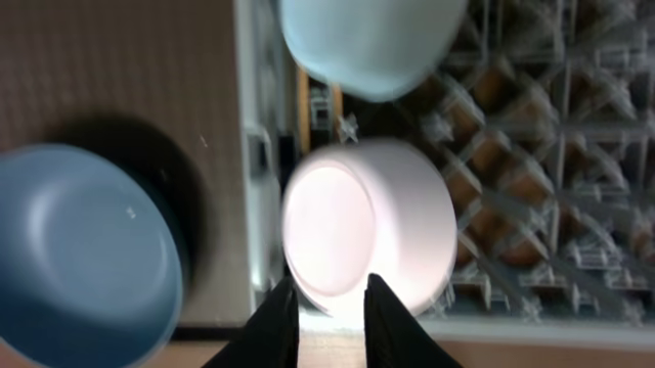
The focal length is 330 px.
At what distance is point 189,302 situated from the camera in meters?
0.318

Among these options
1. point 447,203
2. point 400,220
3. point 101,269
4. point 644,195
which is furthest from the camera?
point 101,269

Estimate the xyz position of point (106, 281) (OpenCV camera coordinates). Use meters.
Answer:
(-0.214, 0.098, 0.324)

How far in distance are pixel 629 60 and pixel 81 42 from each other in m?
0.435

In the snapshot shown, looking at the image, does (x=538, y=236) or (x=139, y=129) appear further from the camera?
(x=139, y=129)

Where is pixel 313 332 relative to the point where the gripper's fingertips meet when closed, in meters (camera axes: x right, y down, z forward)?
(-0.010, 0.104, 0.211)

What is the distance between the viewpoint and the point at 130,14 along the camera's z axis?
0.931ft

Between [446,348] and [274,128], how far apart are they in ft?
0.800

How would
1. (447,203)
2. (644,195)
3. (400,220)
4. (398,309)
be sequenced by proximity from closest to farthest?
(398,309) < (400,220) < (447,203) < (644,195)

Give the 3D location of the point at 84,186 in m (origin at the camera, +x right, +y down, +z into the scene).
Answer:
(-0.228, 0.004, 0.312)

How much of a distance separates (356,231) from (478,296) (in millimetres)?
161

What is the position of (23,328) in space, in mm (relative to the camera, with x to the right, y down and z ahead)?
(-275, 134, 301)

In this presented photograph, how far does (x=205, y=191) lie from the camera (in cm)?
29.9

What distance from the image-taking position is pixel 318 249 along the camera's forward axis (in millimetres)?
202

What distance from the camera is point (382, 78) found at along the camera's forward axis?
7.23 inches

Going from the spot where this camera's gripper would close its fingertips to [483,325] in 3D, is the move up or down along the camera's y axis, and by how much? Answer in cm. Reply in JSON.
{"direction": "down", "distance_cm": 8.4}

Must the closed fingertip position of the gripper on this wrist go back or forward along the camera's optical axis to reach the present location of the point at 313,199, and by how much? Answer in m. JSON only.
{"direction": "forward", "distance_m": 0.110}

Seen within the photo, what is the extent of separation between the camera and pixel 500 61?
0.245 meters

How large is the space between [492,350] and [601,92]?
0.226 meters

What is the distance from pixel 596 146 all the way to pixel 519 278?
4.58 inches

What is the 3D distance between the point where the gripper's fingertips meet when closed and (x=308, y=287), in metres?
0.117

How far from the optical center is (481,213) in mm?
268

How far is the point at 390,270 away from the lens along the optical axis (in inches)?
7.02

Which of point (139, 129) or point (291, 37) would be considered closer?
point (291, 37)

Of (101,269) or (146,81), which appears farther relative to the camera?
(101,269)

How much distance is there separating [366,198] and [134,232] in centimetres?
24.5

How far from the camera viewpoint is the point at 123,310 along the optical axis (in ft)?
1.074
